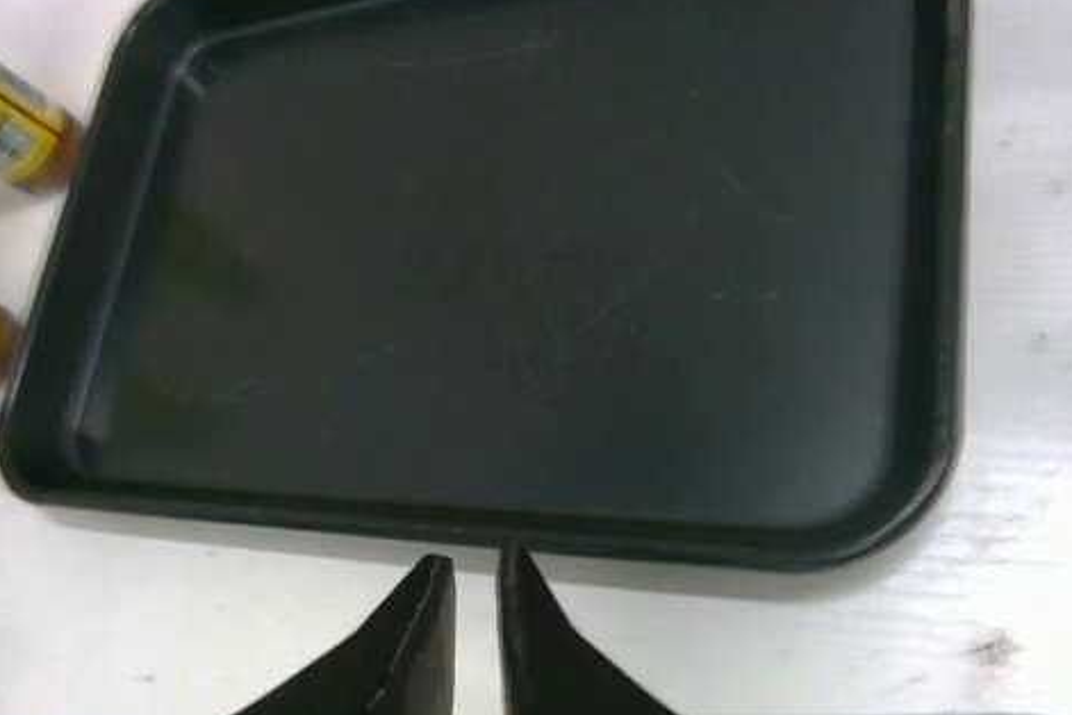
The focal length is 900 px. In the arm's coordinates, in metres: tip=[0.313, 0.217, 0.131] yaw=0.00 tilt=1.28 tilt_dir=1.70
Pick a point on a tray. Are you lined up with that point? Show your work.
Tray: pixel (526, 222)
Going straight down, the gripper lands at: (660, 665)
Offset right in the image ≈ -0.032 m
Offset up in the image ≈ 0.149 m
Image right, in the arm's axes = (cos(yaw), sin(yaw)) = (cos(0.00), sin(0.00)) = (1.000, 0.000)
Image up, in the arm's axes = (-sin(yaw), cos(yaw)) = (0.000, 1.000)
Move = offset right · image right + offset up · image up = -0.032 · (1.000, 0.000) + 0.149 · (0.000, 1.000) = (-0.032, 0.149) m
Target = tip + move = (0.313, 0.217) + (-0.032, 0.149) = (0.281, 0.366) m
Length of the move = √((-0.032)² + 0.149²) = 0.152 m
Lined up (within 0.02 m)? 0.152 ≥ 0.02, so no
